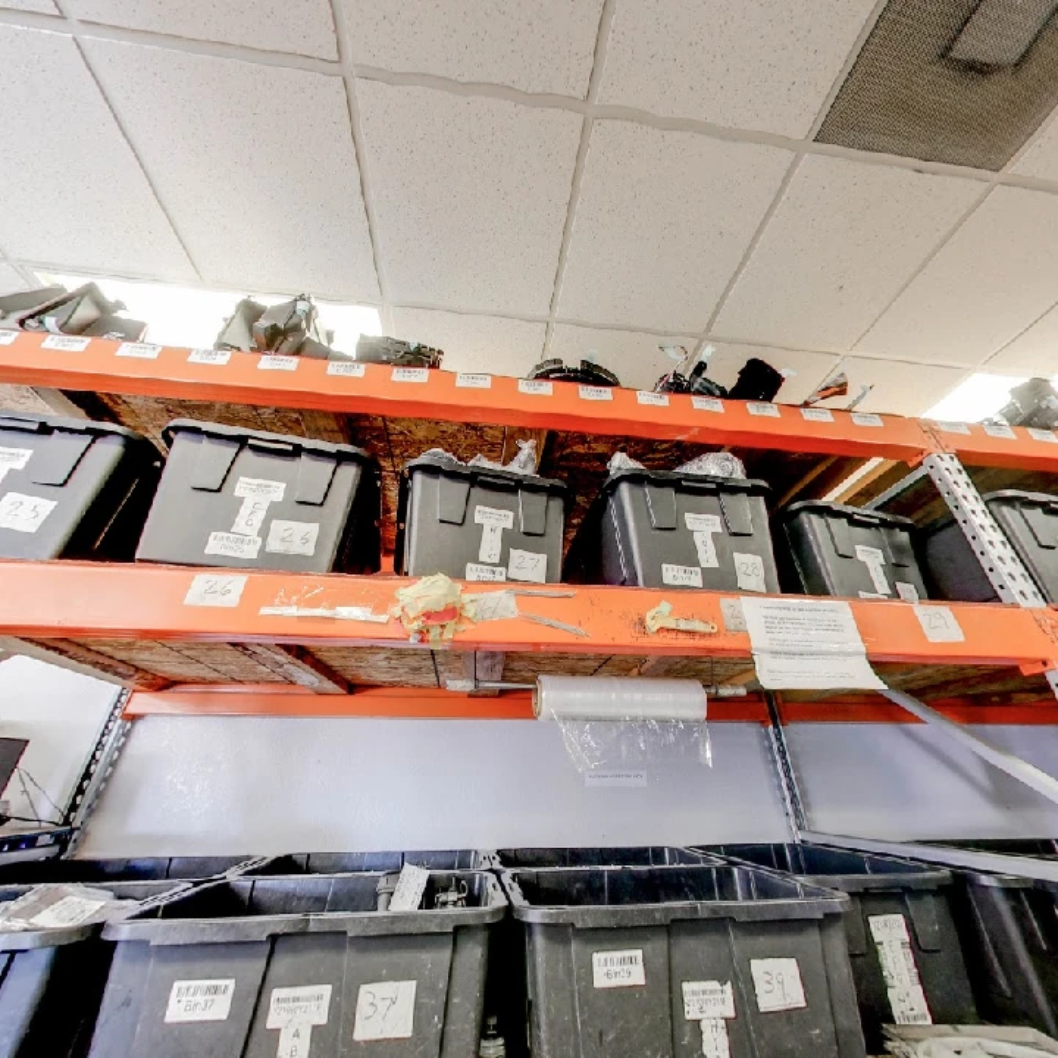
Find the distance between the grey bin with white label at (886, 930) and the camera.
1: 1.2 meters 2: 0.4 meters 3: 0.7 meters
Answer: 1
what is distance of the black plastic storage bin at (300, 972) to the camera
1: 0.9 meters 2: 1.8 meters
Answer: 1
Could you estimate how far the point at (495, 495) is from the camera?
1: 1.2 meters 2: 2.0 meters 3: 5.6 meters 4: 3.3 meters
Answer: 1
